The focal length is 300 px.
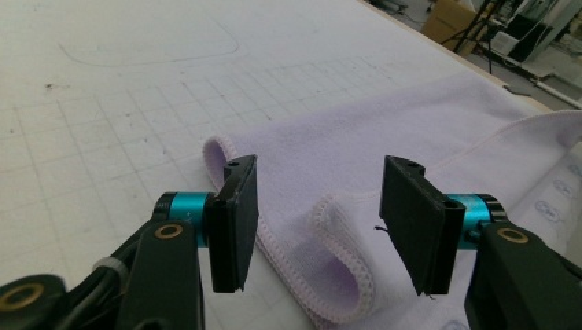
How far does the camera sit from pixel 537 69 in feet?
9.07

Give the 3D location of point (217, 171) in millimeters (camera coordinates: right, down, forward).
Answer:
(-41, 3, 166)

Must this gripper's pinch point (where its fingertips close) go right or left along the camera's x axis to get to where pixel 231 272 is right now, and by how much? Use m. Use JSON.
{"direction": "left", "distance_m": 0.024}

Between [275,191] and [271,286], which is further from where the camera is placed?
[275,191]

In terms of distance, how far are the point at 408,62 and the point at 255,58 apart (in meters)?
0.21

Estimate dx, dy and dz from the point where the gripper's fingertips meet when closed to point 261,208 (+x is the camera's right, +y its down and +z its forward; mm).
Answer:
(-25, 15, 41)

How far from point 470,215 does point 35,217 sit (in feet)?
0.54

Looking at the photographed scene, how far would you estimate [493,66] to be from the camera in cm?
262.0

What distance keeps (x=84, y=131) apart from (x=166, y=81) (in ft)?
0.24

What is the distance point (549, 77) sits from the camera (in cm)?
279.2

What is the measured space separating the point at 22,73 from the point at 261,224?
184 millimetres

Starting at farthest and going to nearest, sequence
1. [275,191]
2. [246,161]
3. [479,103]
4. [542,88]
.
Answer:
[542,88] > [479,103] > [275,191] > [246,161]

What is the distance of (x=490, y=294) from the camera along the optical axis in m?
0.06

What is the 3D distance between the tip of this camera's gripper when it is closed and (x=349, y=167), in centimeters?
9.3

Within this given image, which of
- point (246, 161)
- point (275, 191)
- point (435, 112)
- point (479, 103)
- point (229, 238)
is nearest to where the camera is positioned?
point (229, 238)

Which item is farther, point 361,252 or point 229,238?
point 361,252

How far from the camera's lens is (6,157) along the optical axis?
0.14 m

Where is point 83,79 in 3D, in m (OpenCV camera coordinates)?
(-0.140, -0.057, 0.198)

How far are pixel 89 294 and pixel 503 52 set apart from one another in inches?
137.49

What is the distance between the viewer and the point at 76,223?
131 mm

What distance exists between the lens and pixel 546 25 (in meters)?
2.62

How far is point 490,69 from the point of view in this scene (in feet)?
8.12

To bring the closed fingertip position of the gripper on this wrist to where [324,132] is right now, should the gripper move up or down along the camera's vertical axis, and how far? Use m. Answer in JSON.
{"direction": "up", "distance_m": 0.031}

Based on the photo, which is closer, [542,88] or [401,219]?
[401,219]

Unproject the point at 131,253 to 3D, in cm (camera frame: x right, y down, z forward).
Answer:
(-3.6, 2.0, 6.7)

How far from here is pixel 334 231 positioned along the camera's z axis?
10.9cm

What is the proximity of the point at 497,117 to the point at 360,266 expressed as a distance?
12.16 inches
